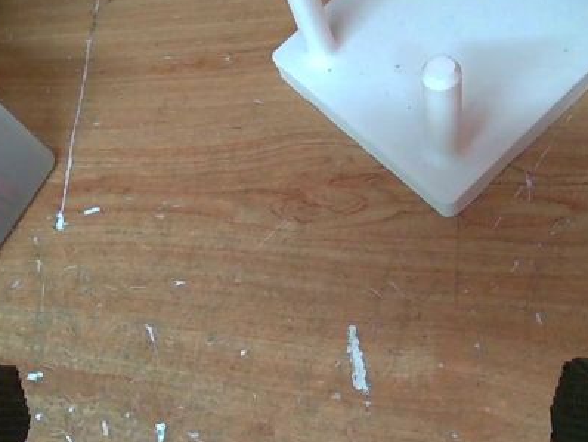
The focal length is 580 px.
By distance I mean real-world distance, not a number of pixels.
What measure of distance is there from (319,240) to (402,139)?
58 millimetres

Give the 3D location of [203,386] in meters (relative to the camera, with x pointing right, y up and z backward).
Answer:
(-0.039, -0.072, -0.252)

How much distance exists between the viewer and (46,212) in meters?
0.308

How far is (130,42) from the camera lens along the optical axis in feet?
1.101

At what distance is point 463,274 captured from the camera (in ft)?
0.787

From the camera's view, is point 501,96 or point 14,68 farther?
point 14,68

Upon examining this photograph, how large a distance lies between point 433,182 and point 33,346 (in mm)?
206

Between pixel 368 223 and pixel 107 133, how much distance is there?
157 mm

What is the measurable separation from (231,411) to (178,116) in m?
0.154

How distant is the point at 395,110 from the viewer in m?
0.257

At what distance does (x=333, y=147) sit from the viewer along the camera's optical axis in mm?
276

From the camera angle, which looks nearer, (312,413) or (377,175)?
(312,413)

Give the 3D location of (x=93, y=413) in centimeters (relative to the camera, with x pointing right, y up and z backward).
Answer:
(-9.0, -8.7, -26.1)

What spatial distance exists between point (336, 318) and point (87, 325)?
12.1 cm

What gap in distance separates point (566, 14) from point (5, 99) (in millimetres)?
315

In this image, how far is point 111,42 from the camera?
34.0 cm

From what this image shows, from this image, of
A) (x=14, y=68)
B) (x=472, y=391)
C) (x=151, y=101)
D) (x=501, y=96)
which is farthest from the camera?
(x=14, y=68)

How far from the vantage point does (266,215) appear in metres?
0.273

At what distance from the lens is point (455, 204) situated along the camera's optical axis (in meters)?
0.241

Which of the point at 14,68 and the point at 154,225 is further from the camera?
the point at 14,68

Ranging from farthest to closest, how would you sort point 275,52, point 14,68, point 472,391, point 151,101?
1. point 14,68
2. point 151,101
3. point 275,52
4. point 472,391

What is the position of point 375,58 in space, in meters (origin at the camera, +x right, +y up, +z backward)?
(0.039, 0.077, -0.269)

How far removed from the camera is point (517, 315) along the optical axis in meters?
0.229
